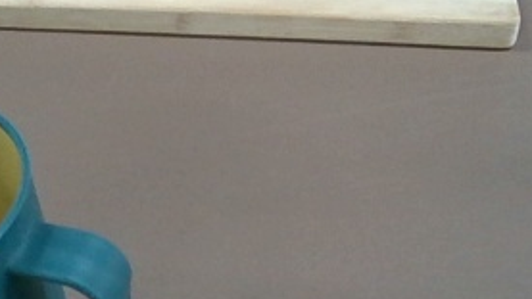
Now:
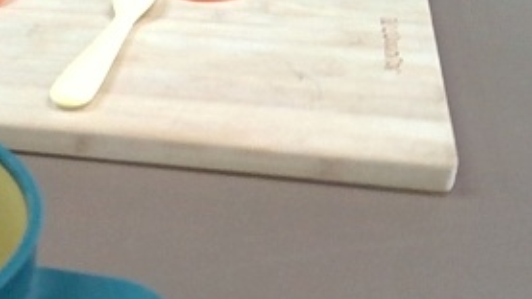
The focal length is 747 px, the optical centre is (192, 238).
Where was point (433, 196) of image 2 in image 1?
[497, 51]
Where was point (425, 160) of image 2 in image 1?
[490, 19]
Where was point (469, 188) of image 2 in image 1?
[531, 42]
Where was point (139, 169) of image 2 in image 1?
[233, 42]
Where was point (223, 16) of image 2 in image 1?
out of view
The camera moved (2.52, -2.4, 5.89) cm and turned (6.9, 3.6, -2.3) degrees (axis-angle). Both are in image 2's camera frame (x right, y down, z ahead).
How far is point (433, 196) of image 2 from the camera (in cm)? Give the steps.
In image 1: (497, 51)
Lens distortion: small
Without the rotation = (497, 51) rotated by (-6.9, -3.6, 2.3) degrees = (443, 158)
Parallax in y = 158 - 196 = -38 px
Pixels from centre = 158 - 238 = -80 px
Depth = (focal length * move down - pixels from centre * move ahead) / parallax = (747 * (-2.4) - (-80) * 5.89) / (-38) = (-1792.8 - (-471.2)) / (-38) = -1321.6 / (-38) = 34.8 cm
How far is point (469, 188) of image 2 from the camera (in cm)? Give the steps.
In image 1: (531, 42)
Lens distortion: small
Without the rotation = (531, 42) rotated by (-6.9, -3.6, 2.3) degrees = (474, 151)
Parallax in y = 151 - 188 = -37 px
Pixels from centre = 151 - 238 = -87 px
Depth = (focal length * move down - pixels from centre * move ahead) / parallax = (747 * (-2.4) - (-87) * 5.89) / (-37) = (-1792.8 - (-512.43)) / (-37) = -1280.37 / (-37) = 34.6 cm
